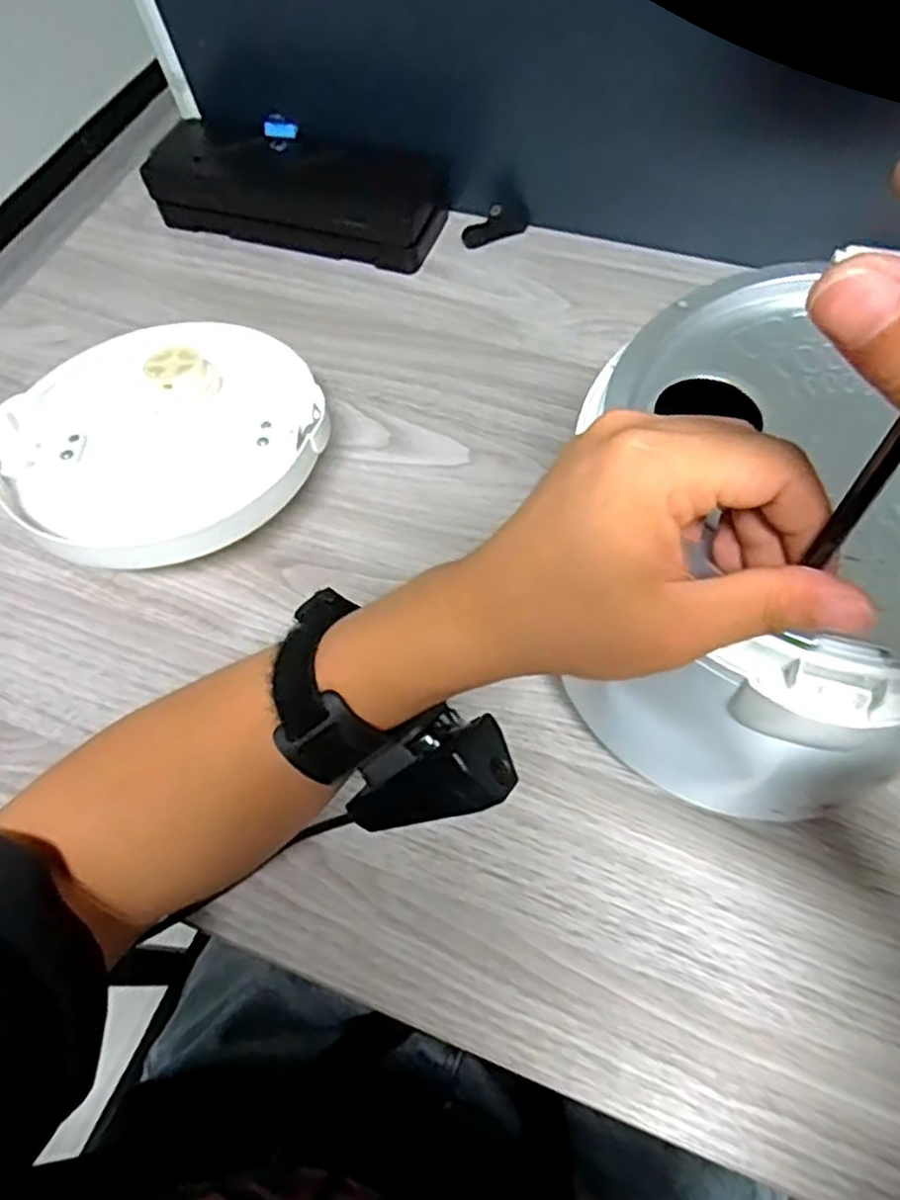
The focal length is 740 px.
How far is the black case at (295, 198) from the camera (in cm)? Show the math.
Endpoints: (144, 163), (445, 223)
True size ≈ 26.3 cm
Size in the image = sqrt((445 - 144)^2 + (223 - 163)^2) = 307 px
Depth = focal length * true size / size in the image = 740 * 26.3 / 307 = 63.4 cm
